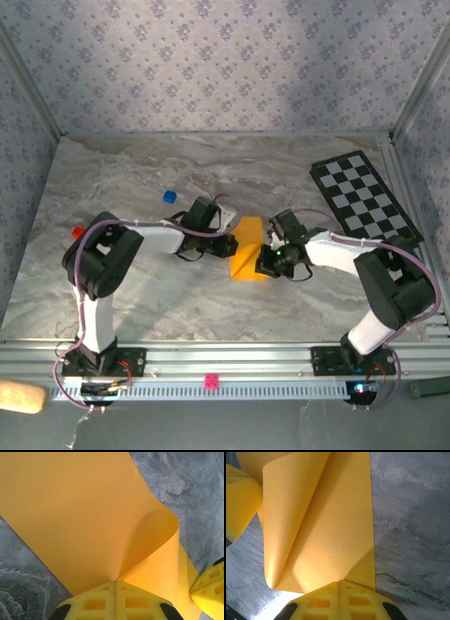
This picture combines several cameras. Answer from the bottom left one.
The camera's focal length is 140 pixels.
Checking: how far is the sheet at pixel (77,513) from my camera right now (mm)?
It's roughly 88 mm from the lens.
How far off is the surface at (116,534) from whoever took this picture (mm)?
That's 101 mm.
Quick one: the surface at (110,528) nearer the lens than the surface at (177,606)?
Yes
